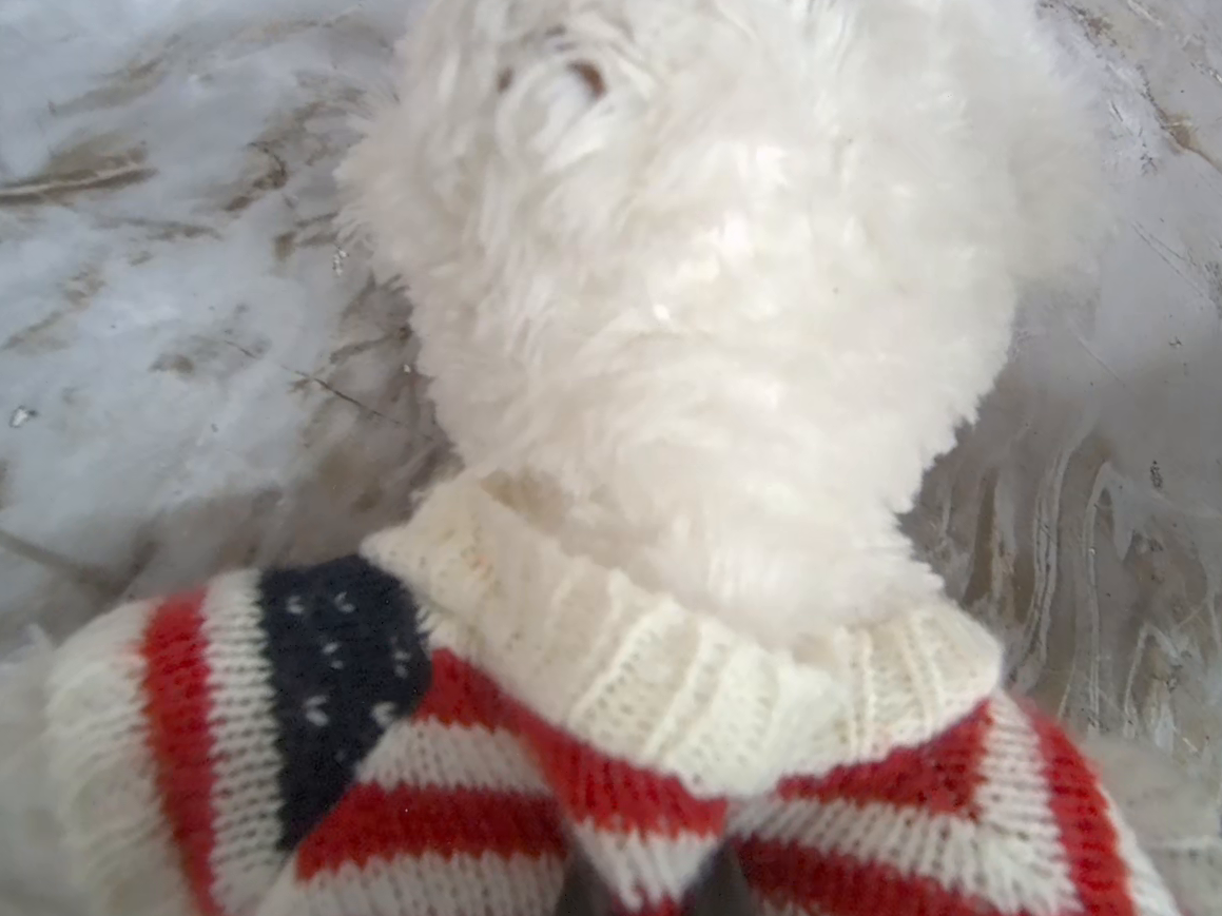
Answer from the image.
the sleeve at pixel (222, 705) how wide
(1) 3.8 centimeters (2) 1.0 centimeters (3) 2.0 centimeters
1
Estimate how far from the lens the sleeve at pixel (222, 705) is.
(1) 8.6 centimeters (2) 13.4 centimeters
1
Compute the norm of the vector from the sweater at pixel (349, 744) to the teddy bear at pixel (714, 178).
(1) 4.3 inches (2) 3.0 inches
2
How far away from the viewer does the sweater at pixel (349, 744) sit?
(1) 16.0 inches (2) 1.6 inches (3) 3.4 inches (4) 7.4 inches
3
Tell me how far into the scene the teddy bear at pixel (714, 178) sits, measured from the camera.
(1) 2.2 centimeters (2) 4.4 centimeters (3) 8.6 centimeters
3
